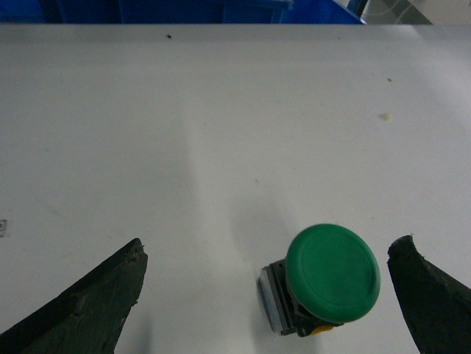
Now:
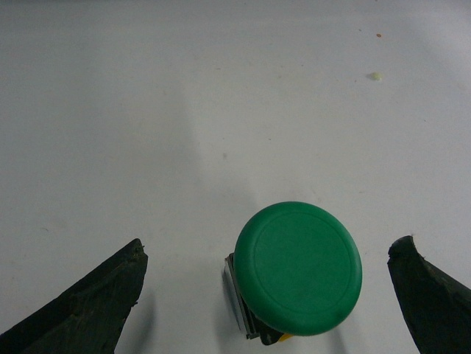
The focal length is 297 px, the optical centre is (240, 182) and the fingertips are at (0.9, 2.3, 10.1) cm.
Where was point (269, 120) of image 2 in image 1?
[294, 152]
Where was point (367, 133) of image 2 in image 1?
[379, 166]
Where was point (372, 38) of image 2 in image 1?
[383, 82]
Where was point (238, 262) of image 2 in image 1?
[290, 267]
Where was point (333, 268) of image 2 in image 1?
[358, 274]
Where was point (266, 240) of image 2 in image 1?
[310, 251]
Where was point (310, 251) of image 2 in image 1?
[342, 261]
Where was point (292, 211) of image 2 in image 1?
[329, 231]
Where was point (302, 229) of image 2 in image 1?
[334, 245]
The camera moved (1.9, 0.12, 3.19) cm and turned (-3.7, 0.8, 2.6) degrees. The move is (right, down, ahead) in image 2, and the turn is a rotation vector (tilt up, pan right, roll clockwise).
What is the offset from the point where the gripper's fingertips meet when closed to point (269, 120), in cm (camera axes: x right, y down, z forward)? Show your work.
Same point in image 1: (294, 152)
Lens distortion: small
Corrected for the turn = (294, 152) rotated by (3.7, -0.8, -2.6) degrees = (288, 130)
Parallax in x = 288 - 269 = 19 px
Pixels from centre = 288 - 240 = 48 px
Depth = (focal length * move right - pixels from centre * move ahead) / parallax = (297 * 1.9 - 48 * 3.19) / 19 = (564.3 - 153.12) / 19 = 411.18 / 19 = 21.6 cm
Right of the camera = (x - centre x) * depth / focal length = (269 - 240) * 21.6 / 297 = 2.1 cm
Down from the camera = (y - centre y) * depth / focal length = (120 - 182) * 21.6 / 297 = -4.5 cm
Offset = (right, down, depth) - fingertips = (2.1, -4.5, 21.6) - (0.9, 2.3, 10.1) = (1.2, -6.8, 11.5) cm
Between the fingers? no
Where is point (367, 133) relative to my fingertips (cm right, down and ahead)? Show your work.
Same point in image 1: (379, 166)
Lens distortion: small
Corrected for the turn = (379, 166) rotated by (3.7, -0.8, -2.6) degrees = (374, 141)
Parallax in y = 141 - 133 = 8 px, too small to triangulate
Depth ~ 21.2 cm
Right of the camera = (x - centre x) * depth / focal length = (367 - 240) * 21.2 / 297 = 9.1 cm
Down from the camera = (y - centre y) * depth / focal length = (133 - 182) * 21.2 / 297 = -3.5 cm
Offset = (right, down, depth) - fingertips = (9.1, -3.5, 21.2) - (0.9, 2.3, 10.1) = (8.2, -5.8, 11.1) cm
Between the fingers? no
